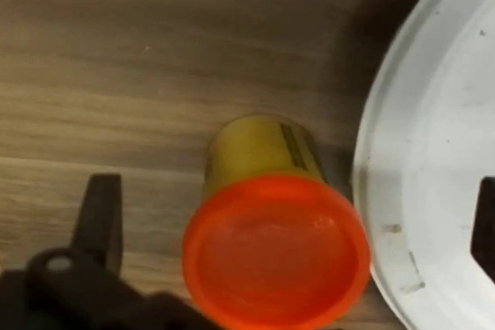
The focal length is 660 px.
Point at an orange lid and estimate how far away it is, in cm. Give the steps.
Location: (275, 249)
Edge pixels: (182, 255), (369, 255)
Apparent size = 369 − 182 = 187 px
Real size ≈ 4.9 cm
Depth = focal length × real size ÷ apparent size = 660 × 4.9 ÷ 187 = 17.3 cm
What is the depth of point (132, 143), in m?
0.226
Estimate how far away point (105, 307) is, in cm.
9.9
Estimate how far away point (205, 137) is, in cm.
22.4
